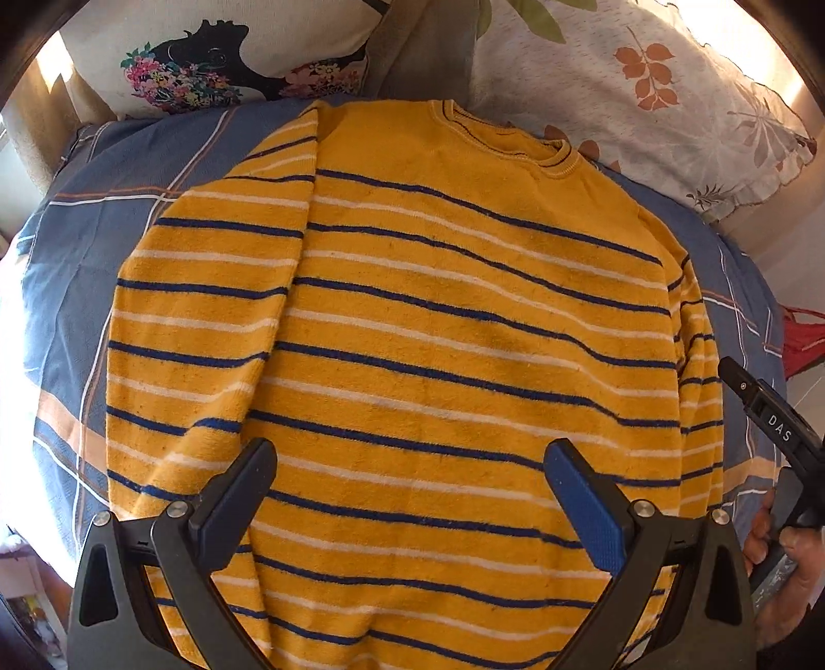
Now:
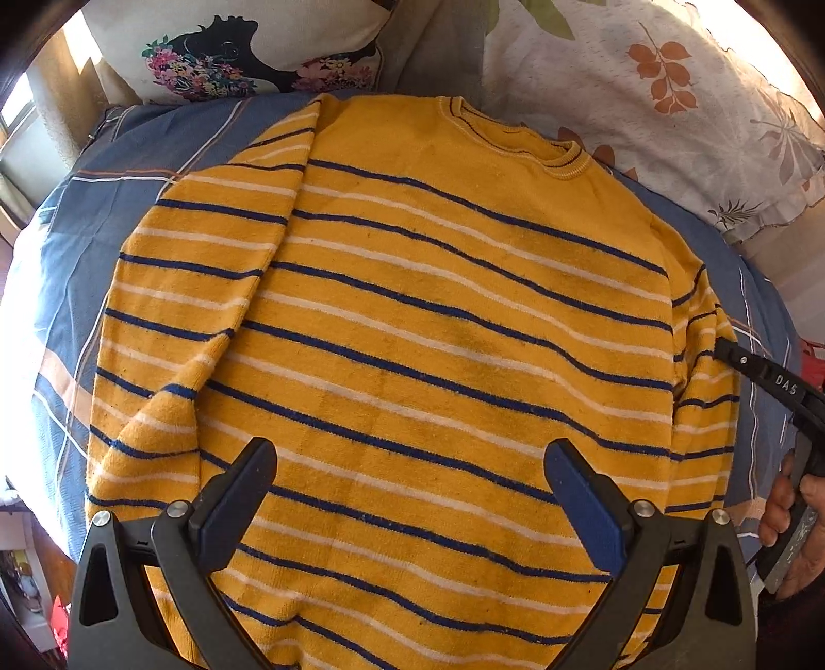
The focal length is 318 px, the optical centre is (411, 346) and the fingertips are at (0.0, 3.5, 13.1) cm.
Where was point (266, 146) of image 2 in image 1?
[267, 156]
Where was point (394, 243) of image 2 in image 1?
[417, 252]
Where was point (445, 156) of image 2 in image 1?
[454, 163]
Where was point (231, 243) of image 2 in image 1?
[248, 261]
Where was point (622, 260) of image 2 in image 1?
[622, 253]
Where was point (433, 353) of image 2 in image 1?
[468, 356]
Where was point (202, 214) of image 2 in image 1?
[210, 232]
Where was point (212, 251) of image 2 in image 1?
[226, 270]
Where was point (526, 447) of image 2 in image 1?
[561, 433]
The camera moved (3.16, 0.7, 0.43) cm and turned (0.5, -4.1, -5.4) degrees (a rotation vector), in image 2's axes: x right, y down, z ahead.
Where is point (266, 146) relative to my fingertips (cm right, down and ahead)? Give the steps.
Same point in image 1: (267, 156)
Lens distortion: too large to triangulate
Depth by eye ~ 18.5 cm
Right of the camera ~ -10.8 cm
Down from the camera ~ -15.1 cm
Offset = (right, down, depth) - fingertips = (-10.8, -15.1, 18.5) - (0.0, 3.5, 13.1) = (-10.8, -18.6, 5.4) cm
Would closing now pinch that exact spot? no
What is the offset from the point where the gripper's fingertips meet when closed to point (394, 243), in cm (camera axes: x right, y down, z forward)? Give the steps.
Same point in image 1: (417, 252)
Lens distortion: small
Corrected for the turn = (417, 252) rotated by (-0.5, 4.1, 5.4) degrees = (448, 257)
Shift in x = 448 - 394 = 54 px
Pixels from centre = 448 - 411 = 37 px
Depth = (focal length * move right - pixels from centre * move ahead) / shift = (318 * 3.16 - 37 * 0.43) / 54 = (1004.88 - 15.91) / 54 = 988.97 / 54 = 18.3 cm
Right of the camera ~ -1.0 cm
Down from the camera ~ -6.1 cm
Offset = (right, down, depth) - fingertips = (-1.0, -6.1, 18.3) - (0.0, 3.5, 13.1) = (-1.0, -9.6, 5.2) cm
Would closing now pinch that exact spot? no
